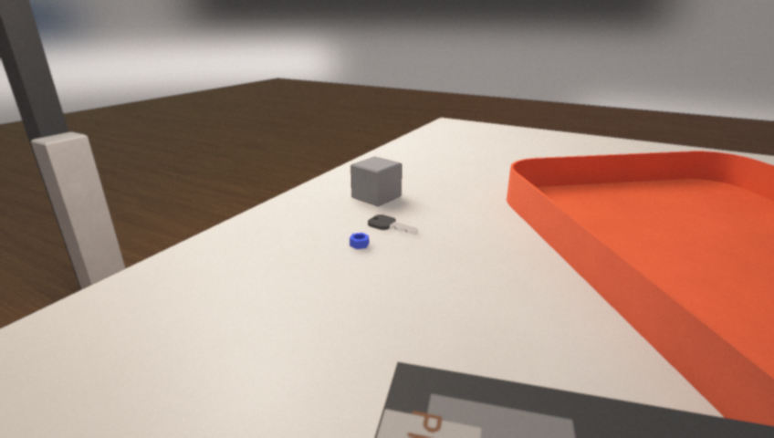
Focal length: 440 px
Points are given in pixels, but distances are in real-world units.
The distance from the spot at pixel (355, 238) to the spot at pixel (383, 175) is 7.6 centimetres.
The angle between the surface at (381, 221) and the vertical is 88°.
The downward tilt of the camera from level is 25°.
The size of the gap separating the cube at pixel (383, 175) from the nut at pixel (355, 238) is 6.1 centimetres.
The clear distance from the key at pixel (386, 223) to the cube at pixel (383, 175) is 2.1 centimetres.
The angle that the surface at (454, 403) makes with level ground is 0°.
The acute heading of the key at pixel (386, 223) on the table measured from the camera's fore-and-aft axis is 56°.
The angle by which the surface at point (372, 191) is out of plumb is 0°.
